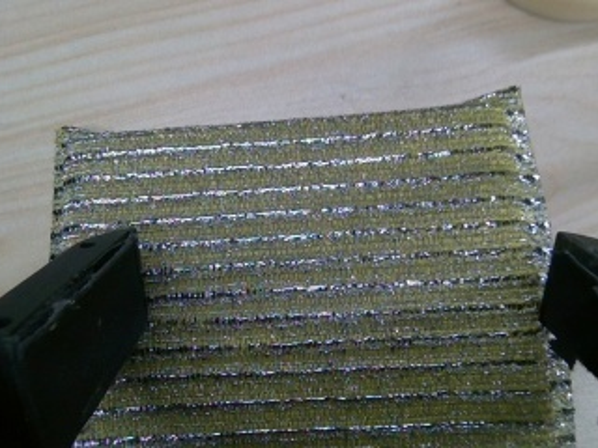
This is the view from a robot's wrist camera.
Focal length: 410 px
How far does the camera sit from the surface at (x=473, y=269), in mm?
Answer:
92
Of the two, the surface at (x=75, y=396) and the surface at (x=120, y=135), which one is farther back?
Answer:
surface at (x=120, y=135)
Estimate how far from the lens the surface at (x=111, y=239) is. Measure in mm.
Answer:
84
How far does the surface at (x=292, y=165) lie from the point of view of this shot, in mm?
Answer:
100
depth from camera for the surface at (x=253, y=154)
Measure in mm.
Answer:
105
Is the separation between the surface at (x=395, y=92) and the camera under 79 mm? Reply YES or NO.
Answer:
NO
